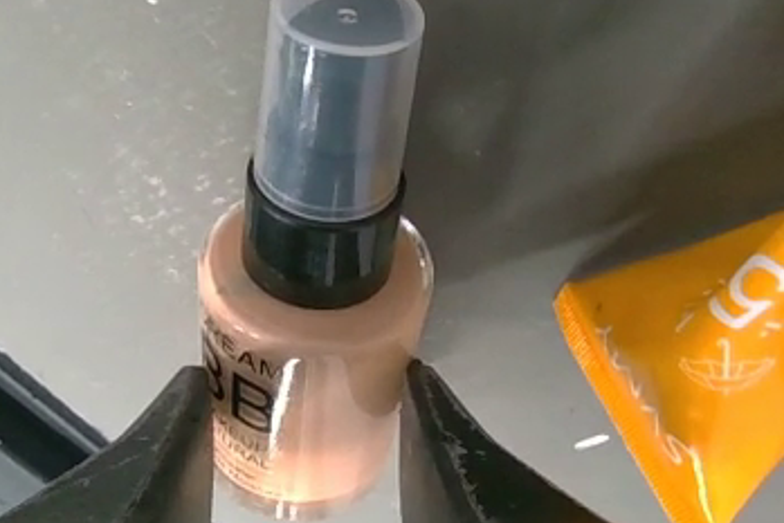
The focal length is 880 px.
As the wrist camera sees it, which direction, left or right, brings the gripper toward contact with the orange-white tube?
right
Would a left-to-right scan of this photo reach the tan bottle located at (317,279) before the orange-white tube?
yes
